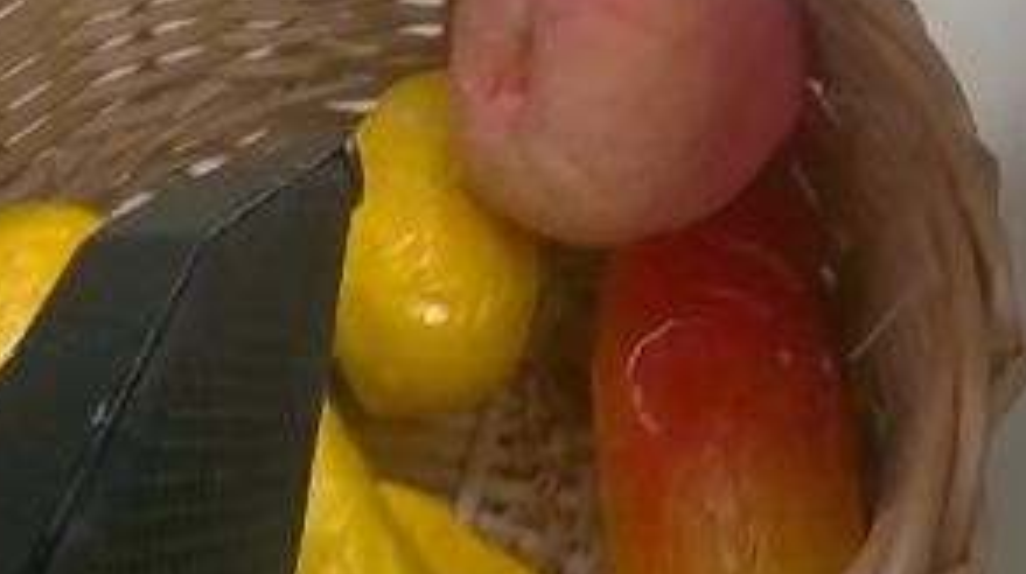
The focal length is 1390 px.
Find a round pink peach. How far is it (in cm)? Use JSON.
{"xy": [628, 68], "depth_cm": 24.1}
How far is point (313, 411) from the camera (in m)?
0.089
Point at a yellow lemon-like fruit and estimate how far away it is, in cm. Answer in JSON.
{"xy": [442, 278], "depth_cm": 25.5}
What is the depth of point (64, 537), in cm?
5.8
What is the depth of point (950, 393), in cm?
18.2
